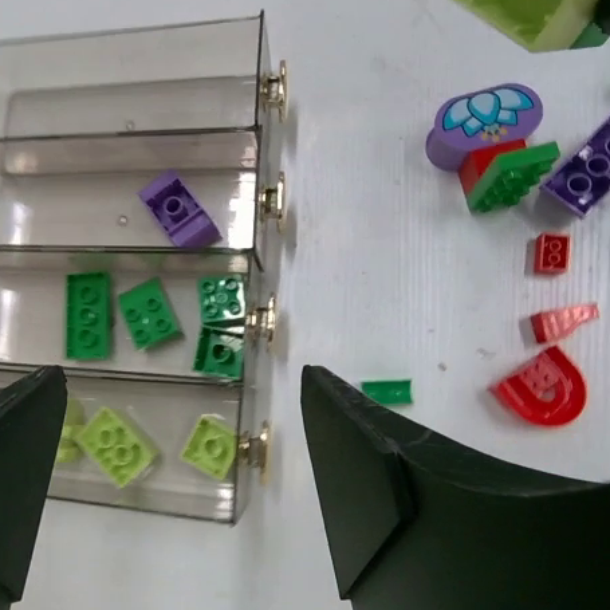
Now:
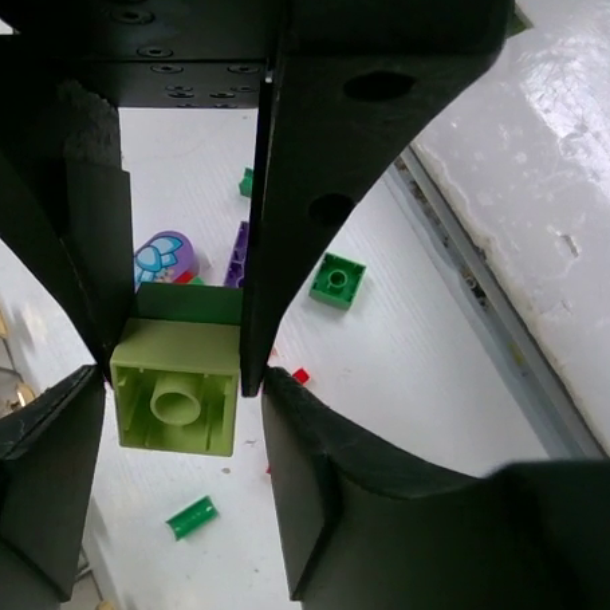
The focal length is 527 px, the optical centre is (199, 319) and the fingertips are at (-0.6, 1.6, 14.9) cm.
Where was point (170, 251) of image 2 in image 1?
[514, 109]
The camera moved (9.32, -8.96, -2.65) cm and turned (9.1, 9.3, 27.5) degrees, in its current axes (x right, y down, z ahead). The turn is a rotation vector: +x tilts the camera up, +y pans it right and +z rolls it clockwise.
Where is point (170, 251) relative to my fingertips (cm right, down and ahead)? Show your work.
In image 1: (514, 109)
Lens distortion: small
Corrected for the turn = (514, 109) rotated by (-9.1, -9.3, -27.5) degrees = (300, 121)
Disparity in x = 300 − 170 = 130 px
Pixels from centre = 300 − 199 = 101 px
Depth = (focal length × move right − pixels from centre × move ahead) / disparity = (527 × 9.32 − 101 × (-2.65)) / 130 = (4911.64 − (-267.65)) / 130 = 5179.29 / 130 = 39.8 cm
Right of the camera = (x − centre x) × depth / focal length = (170 − 199) × 39.8 / 527 = -2.2 cm
Down from the camera = (y − centre y) × depth / focal length = (251 − 319) × 39.8 / 527 = -5.1 cm
Offset = (right, down, depth) − fingertips = (-2.2, -5.1, 39.8) − (-0.6, 1.6, 14.9) = (-1.6, -6.7, 24.9) cm
If I closed now, would that point be between the fingertips? no
